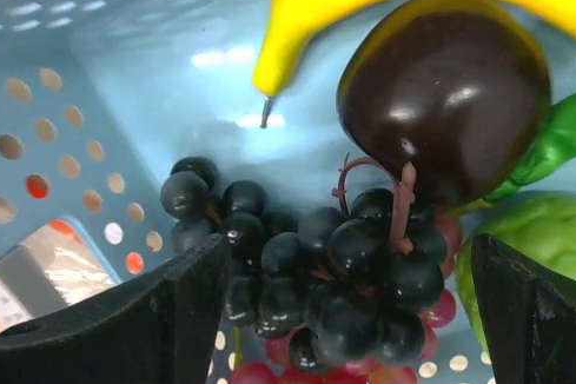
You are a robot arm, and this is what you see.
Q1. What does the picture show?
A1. A gripper's dark fingers reach over a blue basket holding black and red grapes, a large dark shiny fruit or vegetable, and yellow and green items.

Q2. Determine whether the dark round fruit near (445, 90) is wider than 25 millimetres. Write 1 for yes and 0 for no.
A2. 1

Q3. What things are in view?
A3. Blue basket, black grapes, red grapes, large dark shiny item, yellow item, green items, gripper fingers

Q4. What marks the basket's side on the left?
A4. Rows of round holes

